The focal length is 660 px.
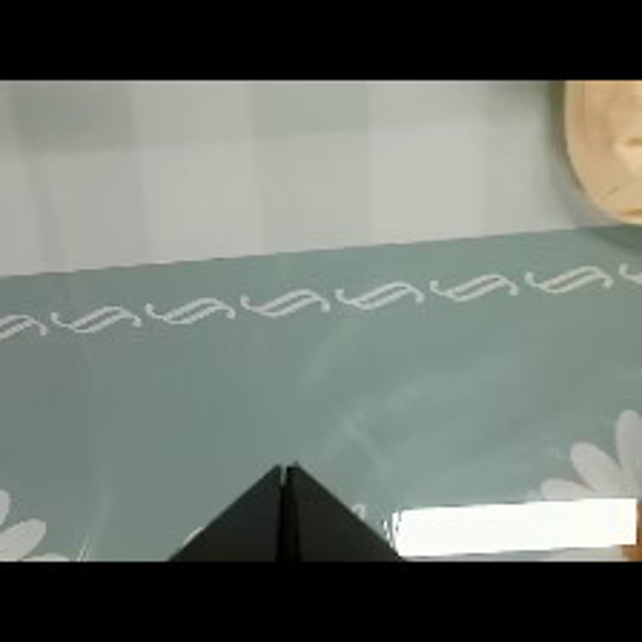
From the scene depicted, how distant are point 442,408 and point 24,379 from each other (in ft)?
0.58

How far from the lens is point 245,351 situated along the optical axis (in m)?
0.27

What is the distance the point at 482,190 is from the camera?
0.832 feet

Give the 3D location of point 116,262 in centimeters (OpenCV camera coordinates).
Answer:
(-6.3, -3.7, 25.5)

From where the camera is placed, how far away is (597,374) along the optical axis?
11.06 inches

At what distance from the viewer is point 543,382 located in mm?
280

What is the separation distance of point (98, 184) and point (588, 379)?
0.709ft

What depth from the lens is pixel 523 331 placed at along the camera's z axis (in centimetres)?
27.4

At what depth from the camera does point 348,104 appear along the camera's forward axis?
0.24m

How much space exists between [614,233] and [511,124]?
62mm

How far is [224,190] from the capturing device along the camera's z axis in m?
0.25

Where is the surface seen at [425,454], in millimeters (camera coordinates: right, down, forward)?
(65, 43, 290)

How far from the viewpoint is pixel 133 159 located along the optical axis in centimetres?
24.3

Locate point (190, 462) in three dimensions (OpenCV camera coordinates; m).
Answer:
(-0.038, 0.046, 0.285)

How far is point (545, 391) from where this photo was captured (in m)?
0.28

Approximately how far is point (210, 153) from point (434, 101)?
84 mm

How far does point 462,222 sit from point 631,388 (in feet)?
0.35

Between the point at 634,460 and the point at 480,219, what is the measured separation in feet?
0.44
